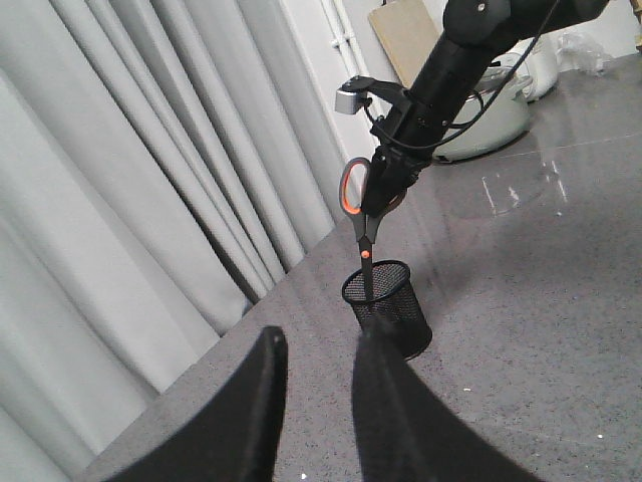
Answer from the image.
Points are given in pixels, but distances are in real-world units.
> I'm wondering how far the spot at (434, 69) is from the spot at (175, 80). No need to be exact.
501 mm
> Find the distance between the spot at (233, 71) and the camera. No need to be exact.
941 mm
> What's the z-distance of the spot at (152, 392) from the camera? No need to be exact.
762 mm
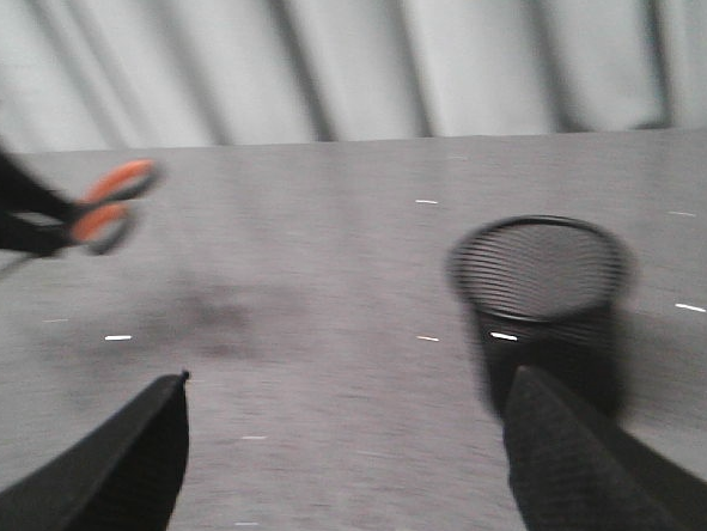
> I'm wondering how far the spot at (109, 339) is from the spot at (616, 120). No need to be exact.
555 mm
> Find the distance between the spot at (195, 245) and the camera. No need to be exact.
603 mm
> What's the z-distance of the spot at (591, 377) from the camera? No need to be exact.
303 mm
